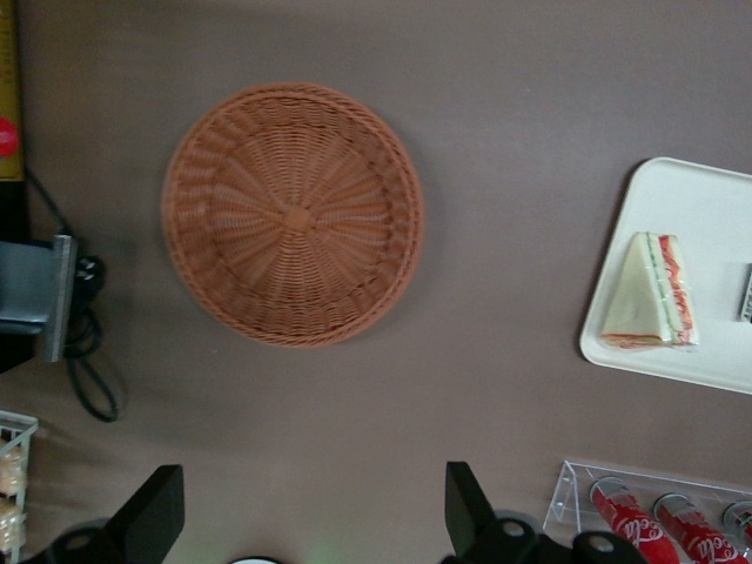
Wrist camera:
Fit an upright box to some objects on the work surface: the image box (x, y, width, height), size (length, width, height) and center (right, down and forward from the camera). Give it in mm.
- brown wicker basket: [163, 83, 261, 264]; [283, 279, 53]; [-91, -72, 535] mm

